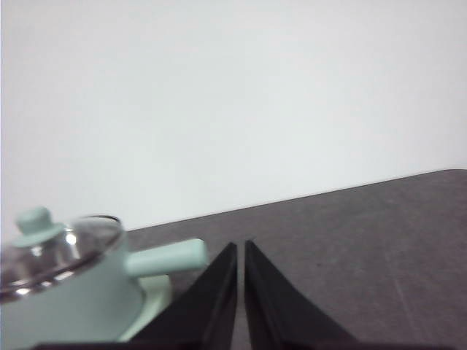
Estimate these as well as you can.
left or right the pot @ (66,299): Left
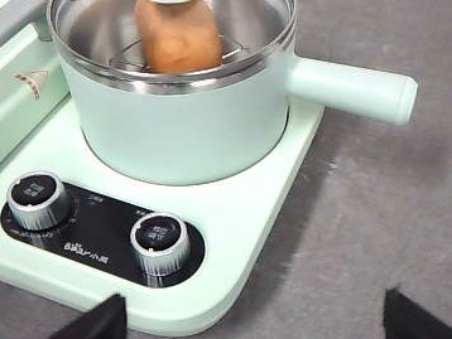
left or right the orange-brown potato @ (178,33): Left
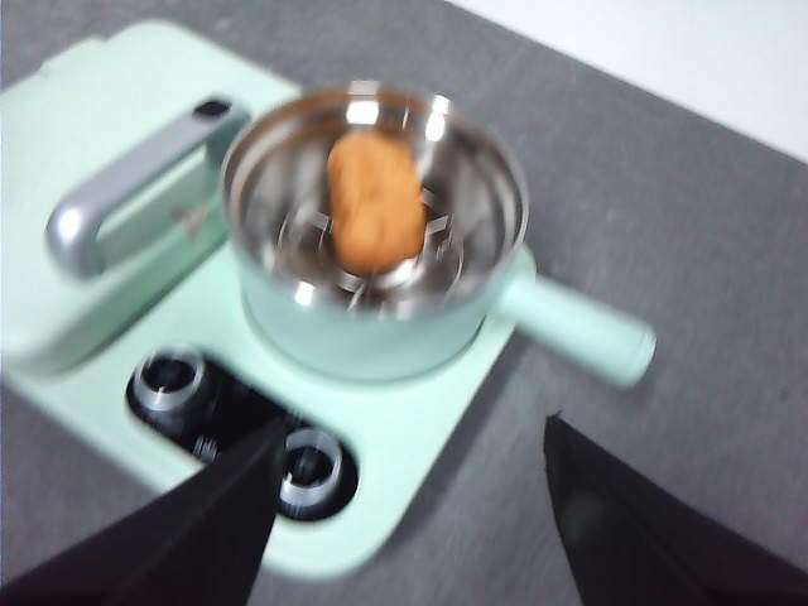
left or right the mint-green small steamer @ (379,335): Left
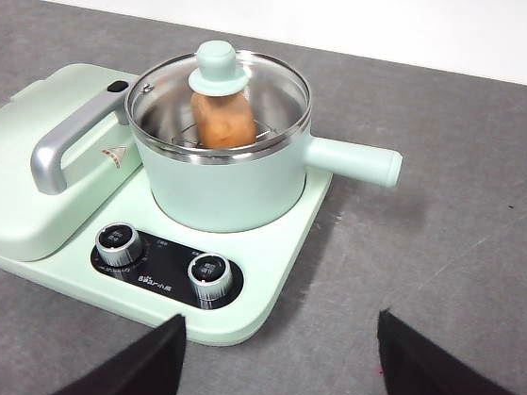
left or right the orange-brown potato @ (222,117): Left
